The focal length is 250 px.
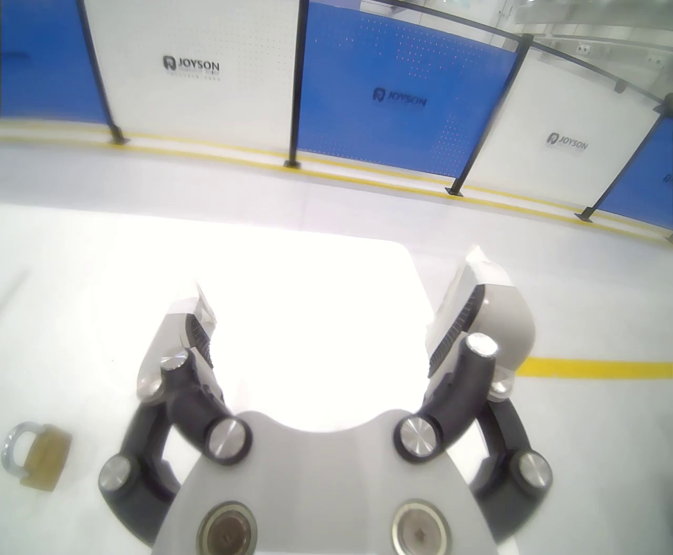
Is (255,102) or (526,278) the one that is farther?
(255,102)

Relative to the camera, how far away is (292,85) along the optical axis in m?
1.84

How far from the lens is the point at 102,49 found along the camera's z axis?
5.363ft

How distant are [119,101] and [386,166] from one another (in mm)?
2273

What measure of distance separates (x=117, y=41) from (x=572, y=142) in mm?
3835

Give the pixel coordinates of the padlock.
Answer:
(45, 456)

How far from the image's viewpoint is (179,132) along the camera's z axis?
81.23 inches

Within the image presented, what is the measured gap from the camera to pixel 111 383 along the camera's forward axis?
240mm

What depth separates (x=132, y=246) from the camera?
375mm

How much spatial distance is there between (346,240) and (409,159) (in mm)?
2098

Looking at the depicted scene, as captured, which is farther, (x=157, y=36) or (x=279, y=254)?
(x=157, y=36)

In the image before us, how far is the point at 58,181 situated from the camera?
1587 mm

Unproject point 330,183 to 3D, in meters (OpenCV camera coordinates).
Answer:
(-0.003, -0.684, 2.063)

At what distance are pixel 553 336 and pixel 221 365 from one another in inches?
69.78

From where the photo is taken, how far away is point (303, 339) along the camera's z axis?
309 millimetres

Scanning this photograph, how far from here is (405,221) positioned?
6.165 feet

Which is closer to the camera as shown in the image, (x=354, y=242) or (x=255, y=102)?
(x=354, y=242)

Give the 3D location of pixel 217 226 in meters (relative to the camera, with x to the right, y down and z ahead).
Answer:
(-0.196, -0.071, 0.438)
